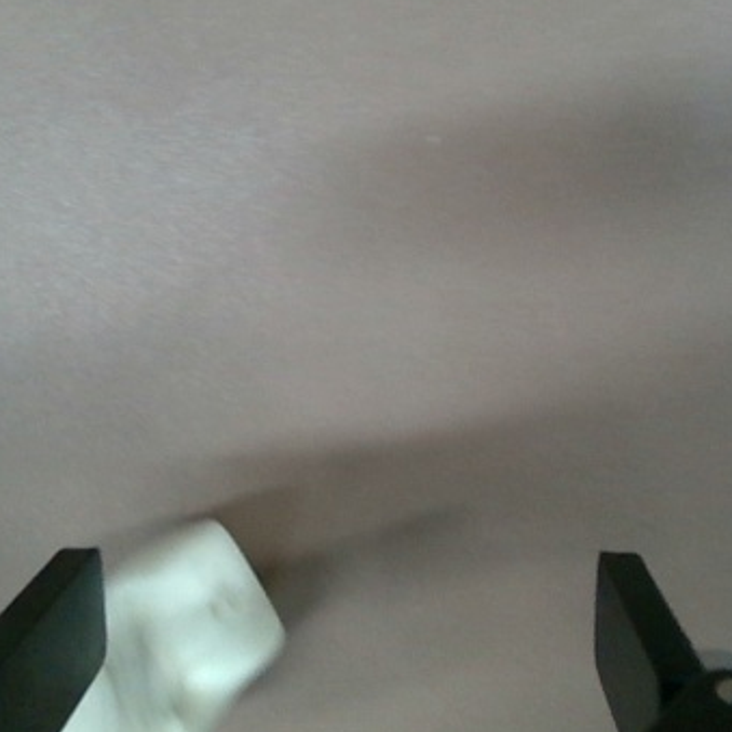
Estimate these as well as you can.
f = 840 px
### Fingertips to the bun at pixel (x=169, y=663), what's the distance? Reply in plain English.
Measured at the fingertips, my distance to the bun at pixel (x=169, y=663) is 1.6 in.

